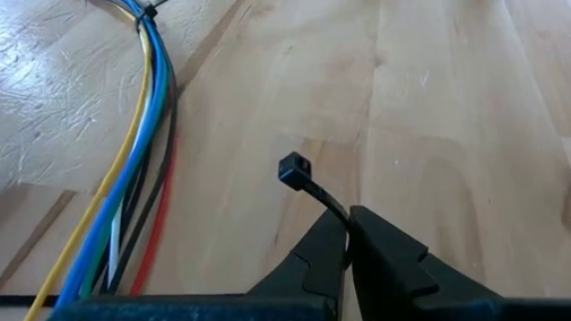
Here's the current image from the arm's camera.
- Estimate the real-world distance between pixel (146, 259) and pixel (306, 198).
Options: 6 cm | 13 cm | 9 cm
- 6 cm
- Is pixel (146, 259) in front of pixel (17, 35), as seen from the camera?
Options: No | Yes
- Yes
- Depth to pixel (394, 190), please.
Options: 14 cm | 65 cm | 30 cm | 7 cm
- 14 cm
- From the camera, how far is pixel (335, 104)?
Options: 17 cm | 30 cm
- 17 cm
